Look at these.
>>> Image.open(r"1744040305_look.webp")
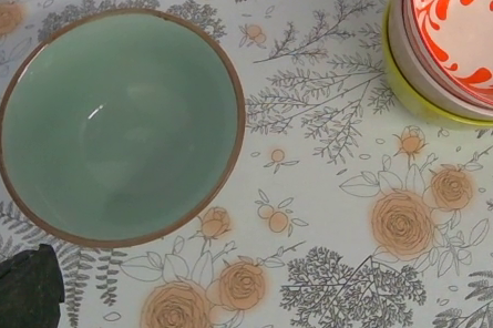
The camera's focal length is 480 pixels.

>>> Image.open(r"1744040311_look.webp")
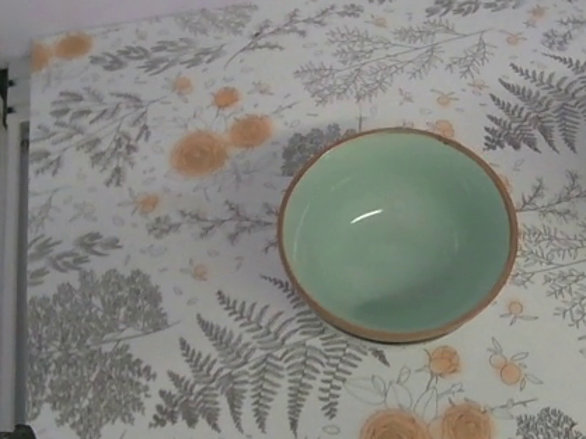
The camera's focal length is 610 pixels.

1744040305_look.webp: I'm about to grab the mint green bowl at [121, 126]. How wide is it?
Around 11.7 cm across.
